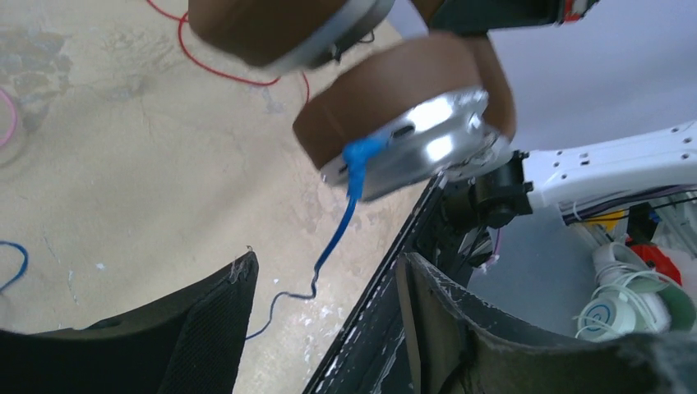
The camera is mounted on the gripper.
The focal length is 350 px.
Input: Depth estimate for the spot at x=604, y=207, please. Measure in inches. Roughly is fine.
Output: ~28 inches
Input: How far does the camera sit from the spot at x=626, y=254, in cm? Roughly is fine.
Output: ~73 centimetres
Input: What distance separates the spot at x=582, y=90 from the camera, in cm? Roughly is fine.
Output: ~63 centimetres
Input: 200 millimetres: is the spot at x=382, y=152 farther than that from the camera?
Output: No
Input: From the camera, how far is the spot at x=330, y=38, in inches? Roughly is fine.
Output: ~4 inches
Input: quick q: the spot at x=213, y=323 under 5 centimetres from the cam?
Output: No
